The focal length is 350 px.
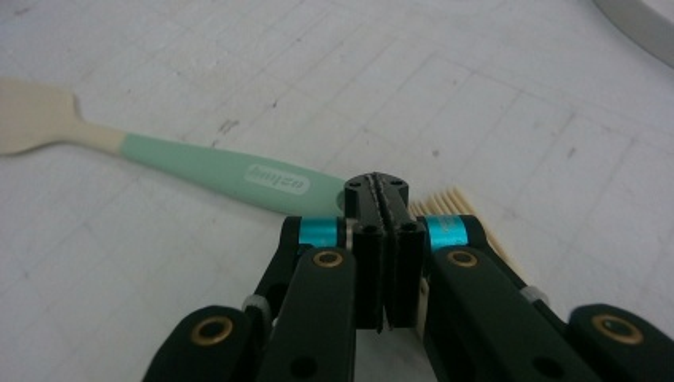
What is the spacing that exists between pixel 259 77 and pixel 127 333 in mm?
110

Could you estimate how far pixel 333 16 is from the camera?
168mm

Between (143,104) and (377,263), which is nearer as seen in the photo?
(377,263)

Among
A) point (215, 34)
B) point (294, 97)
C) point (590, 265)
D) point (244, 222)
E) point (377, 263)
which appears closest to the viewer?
point (377, 263)

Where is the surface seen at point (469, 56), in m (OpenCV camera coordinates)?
(0.055, -0.056, 0.143)

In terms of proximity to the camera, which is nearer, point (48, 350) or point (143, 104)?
point (48, 350)

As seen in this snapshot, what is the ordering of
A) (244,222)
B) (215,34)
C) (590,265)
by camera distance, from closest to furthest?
(590,265) → (244,222) → (215,34)

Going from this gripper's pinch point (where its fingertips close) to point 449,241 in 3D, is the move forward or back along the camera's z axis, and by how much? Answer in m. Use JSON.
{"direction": "back", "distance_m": 0.036}

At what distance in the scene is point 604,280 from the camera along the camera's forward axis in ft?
0.31

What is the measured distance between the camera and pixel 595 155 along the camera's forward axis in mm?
114

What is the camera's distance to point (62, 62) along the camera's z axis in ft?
0.59

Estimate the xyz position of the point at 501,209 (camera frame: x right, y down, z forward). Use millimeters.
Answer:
(52, 6, 109)

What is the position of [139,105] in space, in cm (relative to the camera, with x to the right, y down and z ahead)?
(-9.0, -3.8, 15.6)

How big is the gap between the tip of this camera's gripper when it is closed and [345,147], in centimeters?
2.9

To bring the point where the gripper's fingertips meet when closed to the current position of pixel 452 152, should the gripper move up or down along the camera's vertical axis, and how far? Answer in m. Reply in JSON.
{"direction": "up", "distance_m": 0.020}

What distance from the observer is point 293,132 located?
0.14 metres

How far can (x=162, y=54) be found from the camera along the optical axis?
0.565 ft

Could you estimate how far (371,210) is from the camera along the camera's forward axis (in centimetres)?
8.1

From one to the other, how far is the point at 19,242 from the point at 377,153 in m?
0.14

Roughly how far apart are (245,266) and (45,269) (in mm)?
74

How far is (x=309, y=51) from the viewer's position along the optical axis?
0.16 m

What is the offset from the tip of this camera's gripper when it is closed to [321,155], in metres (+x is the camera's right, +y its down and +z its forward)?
(-0.015, -0.020, 0.016)

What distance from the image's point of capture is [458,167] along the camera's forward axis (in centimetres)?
11.8

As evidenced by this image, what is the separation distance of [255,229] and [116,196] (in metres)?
0.06

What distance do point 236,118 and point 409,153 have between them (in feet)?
0.24

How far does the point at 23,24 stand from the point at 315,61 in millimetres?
191
